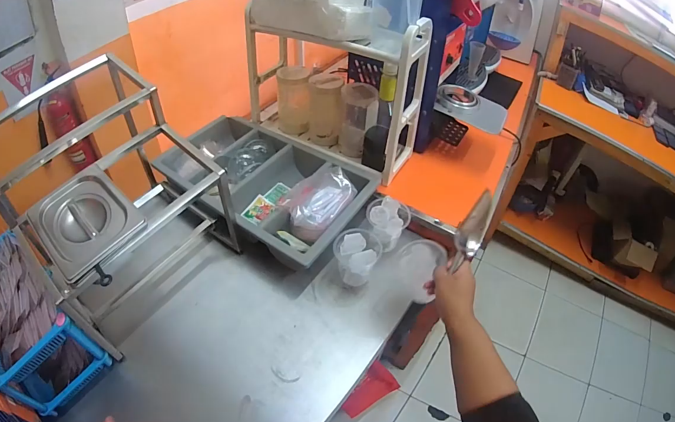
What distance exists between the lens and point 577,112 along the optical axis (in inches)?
43.93

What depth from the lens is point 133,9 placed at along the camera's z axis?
127.8 centimetres

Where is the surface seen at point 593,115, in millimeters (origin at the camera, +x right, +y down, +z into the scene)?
(1035, -340, 1143)

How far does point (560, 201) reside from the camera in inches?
69.71

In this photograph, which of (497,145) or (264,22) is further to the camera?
(497,145)

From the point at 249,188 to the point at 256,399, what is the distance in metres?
0.468

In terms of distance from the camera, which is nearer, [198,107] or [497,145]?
[497,145]

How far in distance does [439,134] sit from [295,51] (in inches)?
79.93

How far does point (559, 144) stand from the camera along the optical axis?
1.727m

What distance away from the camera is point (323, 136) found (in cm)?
92.5

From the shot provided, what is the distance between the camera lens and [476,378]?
436 millimetres

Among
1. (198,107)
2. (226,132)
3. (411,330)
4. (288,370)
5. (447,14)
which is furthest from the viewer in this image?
(198,107)

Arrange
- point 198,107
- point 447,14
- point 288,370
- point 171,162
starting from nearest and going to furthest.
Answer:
1. point 288,370
2. point 447,14
3. point 171,162
4. point 198,107

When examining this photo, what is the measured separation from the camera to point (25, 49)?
35.84 inches

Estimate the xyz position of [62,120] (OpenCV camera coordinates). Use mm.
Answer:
(-1172, -357, 1181)

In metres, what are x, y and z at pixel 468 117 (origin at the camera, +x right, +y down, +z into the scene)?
(0.326, -0.221, 0.831)

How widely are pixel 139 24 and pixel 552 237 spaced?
229.3 centimetres

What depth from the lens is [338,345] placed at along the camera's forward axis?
2.079 feet

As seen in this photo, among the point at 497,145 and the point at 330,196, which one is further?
the point at 497,145

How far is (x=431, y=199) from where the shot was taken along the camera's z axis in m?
0.924

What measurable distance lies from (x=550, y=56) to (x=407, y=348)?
1.375 meters

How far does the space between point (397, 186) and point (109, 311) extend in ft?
2.514

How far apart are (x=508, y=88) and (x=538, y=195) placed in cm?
64.5
